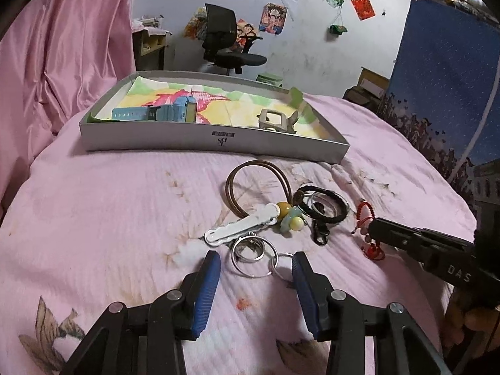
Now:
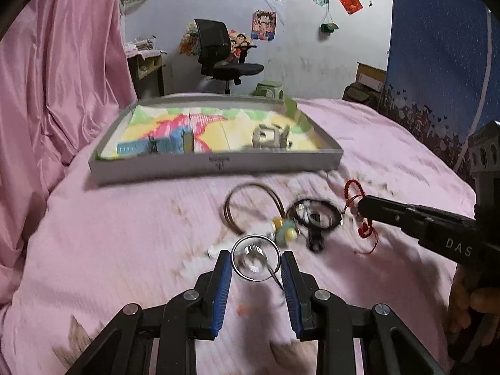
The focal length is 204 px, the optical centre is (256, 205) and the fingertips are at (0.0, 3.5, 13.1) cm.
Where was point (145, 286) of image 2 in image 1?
[131, 269]
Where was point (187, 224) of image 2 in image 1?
[183, 201]
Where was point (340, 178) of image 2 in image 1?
[344, 172]
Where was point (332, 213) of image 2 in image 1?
[337, 205]
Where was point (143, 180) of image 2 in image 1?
[137, 149]
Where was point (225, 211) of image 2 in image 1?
[226, 190]
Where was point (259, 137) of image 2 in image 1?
[264, 119]
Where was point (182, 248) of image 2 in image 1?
[177, 227]
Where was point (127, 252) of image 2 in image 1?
[112, 227]
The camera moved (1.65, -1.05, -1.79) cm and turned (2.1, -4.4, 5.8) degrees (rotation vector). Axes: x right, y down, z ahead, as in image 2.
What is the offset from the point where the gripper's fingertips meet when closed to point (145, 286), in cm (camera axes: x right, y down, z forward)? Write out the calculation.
Same point in image 1: (131, 269)
Lens distortion: too large to triangulate
Depth by eye ≈ 11.4 cm
Right of the camera ≈ -7.4 cm
Down from the camera ≈ 5.4 cm
Offset = (right, down, depth) - fingertips = (-7.4, 5.4, 11.4) - (0.0, 3.5, 13.1) = (-7.4, 1.9, -1.7) cm
If I closed now, would that point be between the fingertips? no
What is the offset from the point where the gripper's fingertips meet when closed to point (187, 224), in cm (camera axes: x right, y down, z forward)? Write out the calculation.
Same point in image 1: (183, 201)
Lens distortion: too large to triangulate
Depth by eye ≈ 16.7 cm
Right of the camera ≈ -5.9 cm
Down from the camera ≈ 1.7 cm
Offset = (right, down, depth) - fingertips = (-5.9, 1.7, 16.7) - (0.0, 3.5, 13.1) = (-5.9, -1.8, 3.6) cm
If I closed now, would that point be between the fingertips? no
